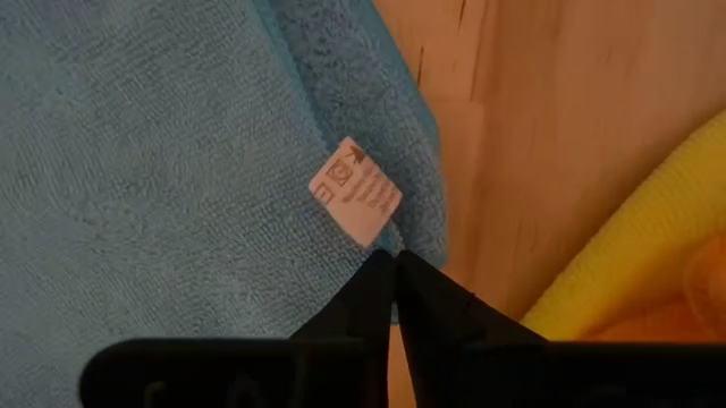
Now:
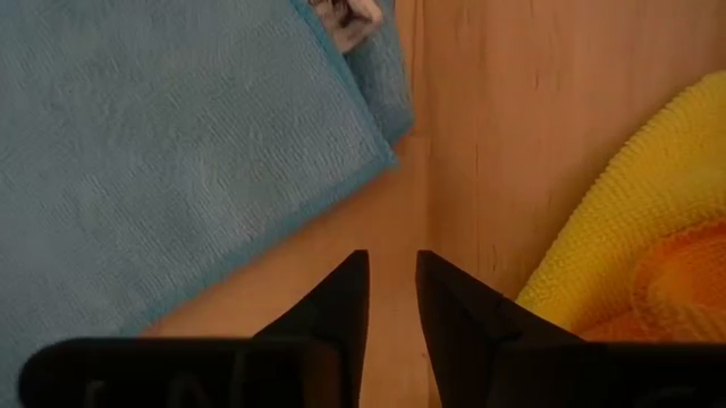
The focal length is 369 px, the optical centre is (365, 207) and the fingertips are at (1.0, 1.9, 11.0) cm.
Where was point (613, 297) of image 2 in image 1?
[661, 289]
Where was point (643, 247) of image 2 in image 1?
[705, 237]
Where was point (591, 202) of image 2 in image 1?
[646, 191]
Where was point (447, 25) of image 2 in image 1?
out of view
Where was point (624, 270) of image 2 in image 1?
[678, 261]
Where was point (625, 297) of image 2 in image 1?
[678, 289]
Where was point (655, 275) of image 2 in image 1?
[718, 266]
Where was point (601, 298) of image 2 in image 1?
[647, 291]
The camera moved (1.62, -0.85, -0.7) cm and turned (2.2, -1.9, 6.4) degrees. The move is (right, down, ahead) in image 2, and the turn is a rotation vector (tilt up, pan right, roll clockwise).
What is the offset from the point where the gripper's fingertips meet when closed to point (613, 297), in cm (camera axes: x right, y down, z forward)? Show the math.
In image 1: (661, 289)
Lens distortion: small
With the camera's turn undone = (661, 289) rotated by (-2.2, 1.9, -6.4) degrees = (693, 271)
Parallax in x = 693 - 613 = 80 px
Pixels from centre = 693 - 365 = 328 px
Depth = (focal length * move right - pixels from centre * move ahead) / parallax = (369 * 1.62 - 328 * (-0.7)) / 80 = (597.78 - (-229.6)) / 80 = 827.38 / 80 = 10.3 cm
Right of the camera = (x - centre x) * depth / focal length = (613 - 365) * 10.3 / 369 = 6.9 cm
Down from the camera = (y - centre y) * depth / focal length = (297 - 207) * 10.3 / 369 = 2.5 cm
Offset = (right, down, depth) - fingertips = (6.9, 2.5, 10.3) - (1.0, 1.9, 11.0) = (5.9, 0.6, -0.7) cm
Between the fingers? no
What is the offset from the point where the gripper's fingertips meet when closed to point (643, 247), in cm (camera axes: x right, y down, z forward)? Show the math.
In image 1: (705, 237)
Lens distortion: small
With the camera's turn undone = (705, 237) rotated by (-2.2, 1.9, -6.4) degrees = (731, 212)
Parallax in x = 731 - 643 = 88 px
Pixels from centre = 731 - 365 = 366 px
Depth = (focal length * move right - pixels from centre * move ahead) / parallax = (369 * 1.62 - 366 * (-0.7)) / 88 = (597.78 - (-256.2)) / 88 = 853.98 / 88 = 9.7 cm
Right of the camera = (x - centre x) * depth / focal length = (643 - 365) * 9.7 / 369 = 7.3 cm
Down from the camera = (y - centre y) * depth / focal length = (247 - 207) * 9.7 / 369 = 1.1 cm
Offset = (right, down, depth) - fingertips = (7.3, 1.1, 9.7) - (1.0, 1.9, 11.0) = (6.3, -0.8, -1.3) cm
Between the fingers? no
